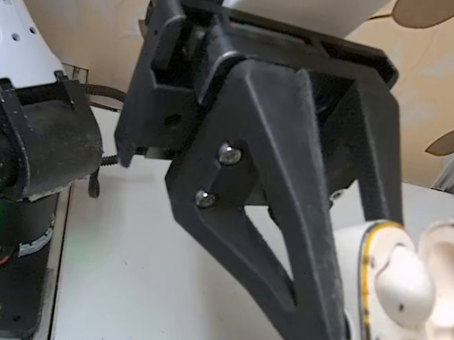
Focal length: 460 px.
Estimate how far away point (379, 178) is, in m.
0.146
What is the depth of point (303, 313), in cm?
12.5
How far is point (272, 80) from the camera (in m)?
0.137
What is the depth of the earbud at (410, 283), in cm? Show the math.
True size: about 1.5 cm
Opposite edges: (390, 317), (423, 263)
Size in pixels = sqrt((423 - 390)^2 + (317 - 263)^2) = 63 px
Depth = focal length * true size / size in pixels = 460 * 1.5 / 63 = 11.0 cm
